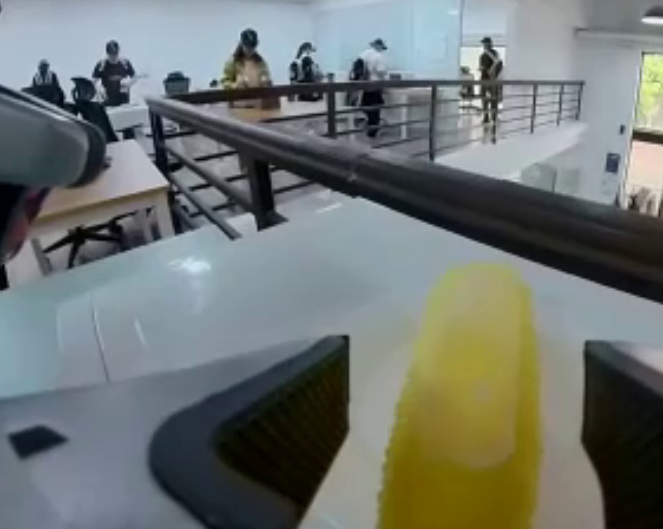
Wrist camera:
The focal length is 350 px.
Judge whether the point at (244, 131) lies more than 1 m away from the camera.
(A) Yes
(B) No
B
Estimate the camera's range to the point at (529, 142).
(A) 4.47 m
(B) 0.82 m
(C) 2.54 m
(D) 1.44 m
A
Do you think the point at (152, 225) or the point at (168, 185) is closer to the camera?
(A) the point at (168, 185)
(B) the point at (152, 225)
A
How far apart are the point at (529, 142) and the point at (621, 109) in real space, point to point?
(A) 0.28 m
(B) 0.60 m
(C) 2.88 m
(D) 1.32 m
C
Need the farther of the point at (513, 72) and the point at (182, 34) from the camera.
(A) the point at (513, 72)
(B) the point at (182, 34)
B
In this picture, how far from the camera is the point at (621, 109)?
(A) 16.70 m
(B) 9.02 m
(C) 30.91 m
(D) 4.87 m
D
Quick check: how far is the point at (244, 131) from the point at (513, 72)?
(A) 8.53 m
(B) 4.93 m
B
